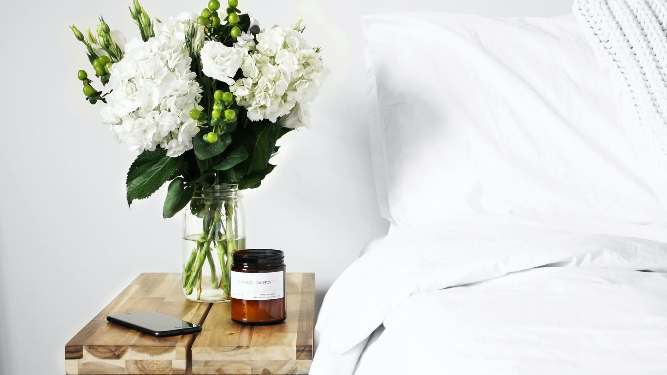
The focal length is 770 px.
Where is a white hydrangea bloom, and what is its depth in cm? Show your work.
Pixel: (155, 93)
Opposite edges: (148, 149), (163, 23)
Span in the image = √((163 − 148)² + (149 − 23)²) = 127 px
Real span ≈ 16.3 cm
Distance = focal length × real span / span in the image = 770 × 16.3 / 127 = 98.8 cm
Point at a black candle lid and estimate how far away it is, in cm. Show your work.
Pixel: (258, 257)
Opposite edges: (232, 257), (284, 257)
Span in the image = 284 − 232 = 52 px
Real span ≈ 6.8 cm
Distance = focal length × real span / span in the image = 770 × 6.8 / 52 = 100.7 cm
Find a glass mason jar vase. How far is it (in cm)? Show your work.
Pixel: (211, 241)
Opposite edges: (203, 301), (220, 185)
Span in the image = √((220 − 203)² + (301 − 185)²) = 117 px
Real span ≈ 16.8 cm
Distance = focal length × real span / span in the image = 770 × 16.8 / 117 = 110.6 cm
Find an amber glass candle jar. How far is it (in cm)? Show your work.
Pixel: (258, 286)
Opposite edges: (257, 249), (259, 323)
Span in the image = √((259 − 257)² + (323 − 249)²) = 74 px
Real span ≈ 9.8 cm
Distance = focal length × real span / span in the image = 770 × 9.8 / 74 = 102.0 cm
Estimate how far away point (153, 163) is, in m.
1.040
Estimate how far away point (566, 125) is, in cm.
113.2
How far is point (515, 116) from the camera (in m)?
1.164
